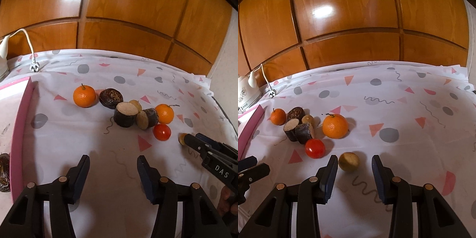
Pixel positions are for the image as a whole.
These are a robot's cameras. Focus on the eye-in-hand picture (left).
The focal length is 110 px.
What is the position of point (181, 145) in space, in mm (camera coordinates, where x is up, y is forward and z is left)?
(-47, 179, -114)

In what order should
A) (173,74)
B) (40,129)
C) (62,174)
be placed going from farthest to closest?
(173,74)
(40,129)
(62,174)

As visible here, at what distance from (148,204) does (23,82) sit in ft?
0.997

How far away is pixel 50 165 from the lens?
10.7 centimetres

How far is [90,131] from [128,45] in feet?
1.274

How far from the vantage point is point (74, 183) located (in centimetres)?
6.6

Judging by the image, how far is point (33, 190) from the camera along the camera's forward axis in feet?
0.162

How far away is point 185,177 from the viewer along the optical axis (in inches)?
5.34

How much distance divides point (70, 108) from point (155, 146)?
150 millimetres

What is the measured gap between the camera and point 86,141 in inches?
5.62

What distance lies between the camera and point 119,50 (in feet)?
1.272

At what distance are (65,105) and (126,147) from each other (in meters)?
0.123

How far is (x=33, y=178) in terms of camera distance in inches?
3.46

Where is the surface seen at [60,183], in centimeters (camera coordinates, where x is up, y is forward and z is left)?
(-4.5, 6.2, 4.1)

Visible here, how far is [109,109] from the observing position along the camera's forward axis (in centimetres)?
19.6

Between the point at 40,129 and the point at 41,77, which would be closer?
the point at 40,129

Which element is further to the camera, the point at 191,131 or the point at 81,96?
the point at 191,131
